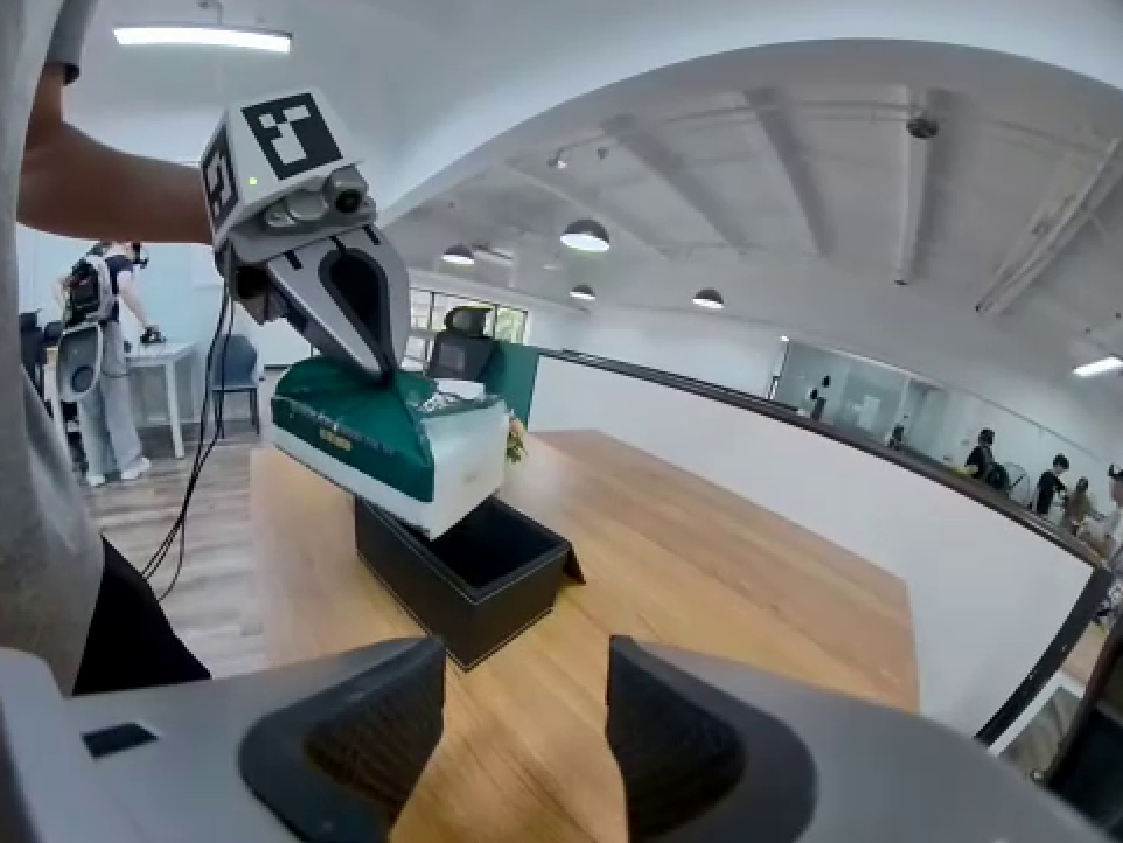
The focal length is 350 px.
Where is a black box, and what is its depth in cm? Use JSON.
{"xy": [477, 563], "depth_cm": 42.0}
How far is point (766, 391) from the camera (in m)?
5.022
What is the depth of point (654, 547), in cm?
54.9
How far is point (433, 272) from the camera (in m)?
5.083
